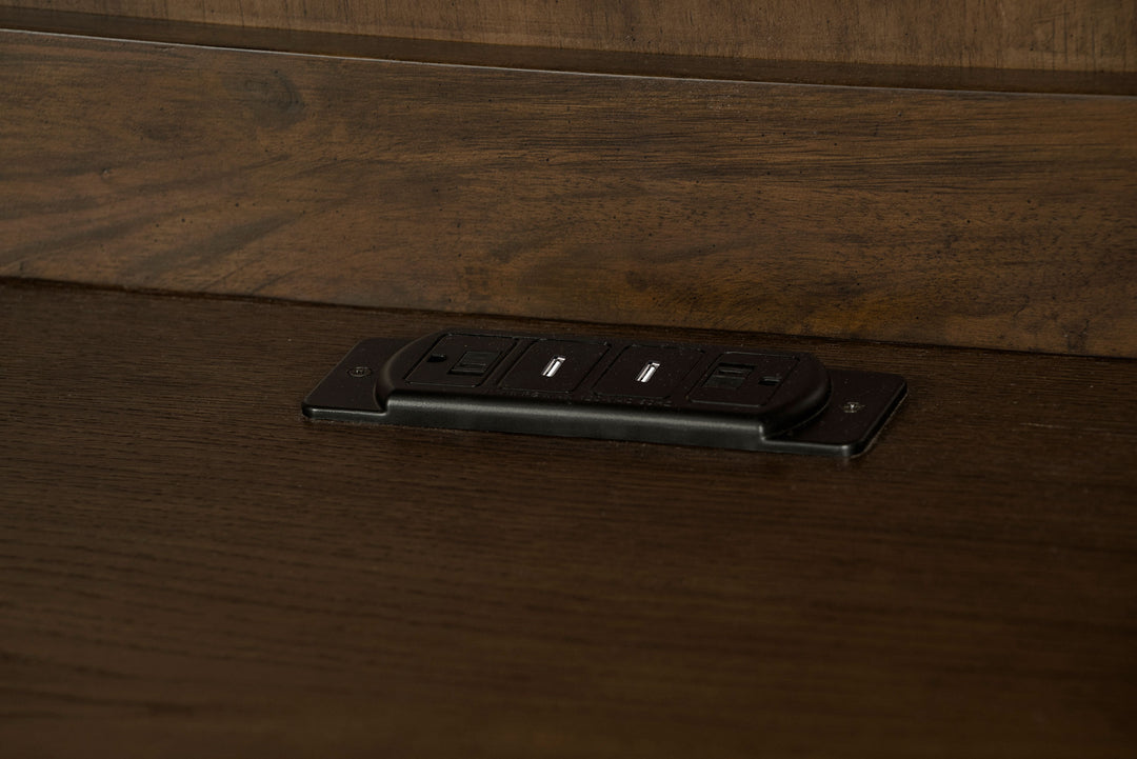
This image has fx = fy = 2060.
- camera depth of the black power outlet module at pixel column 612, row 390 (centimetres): 67.7
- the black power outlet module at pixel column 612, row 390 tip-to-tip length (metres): 0.190
